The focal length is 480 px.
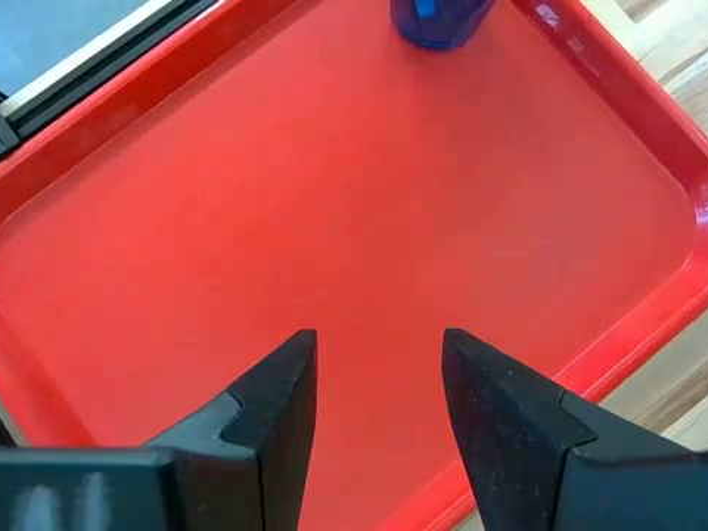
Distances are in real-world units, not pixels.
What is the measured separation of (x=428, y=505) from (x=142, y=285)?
0.762 ft

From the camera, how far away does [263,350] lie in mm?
312

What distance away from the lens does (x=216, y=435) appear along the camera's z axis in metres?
0.059

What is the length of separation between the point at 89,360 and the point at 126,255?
0.240ft

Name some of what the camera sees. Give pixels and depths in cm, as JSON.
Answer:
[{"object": "tray", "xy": [0, 252], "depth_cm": 31.8}]

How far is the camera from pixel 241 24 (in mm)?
330

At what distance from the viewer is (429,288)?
320 mm

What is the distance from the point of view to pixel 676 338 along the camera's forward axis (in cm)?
31.9

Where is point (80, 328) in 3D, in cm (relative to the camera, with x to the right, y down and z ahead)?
(-18.3, 4.2, 31.2)

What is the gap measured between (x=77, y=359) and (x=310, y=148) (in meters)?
0.211

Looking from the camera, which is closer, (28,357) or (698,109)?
(28,357)

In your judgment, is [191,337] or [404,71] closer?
[191,337]

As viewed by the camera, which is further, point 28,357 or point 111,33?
point 111,33

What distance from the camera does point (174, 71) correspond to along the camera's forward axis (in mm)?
327

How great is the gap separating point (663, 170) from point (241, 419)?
1.193 feet

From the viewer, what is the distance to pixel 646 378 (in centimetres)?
31.5

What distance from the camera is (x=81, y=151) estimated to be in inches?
12.73

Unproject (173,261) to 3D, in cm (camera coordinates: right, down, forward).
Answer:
(-12.2, -0.2, 31.9)
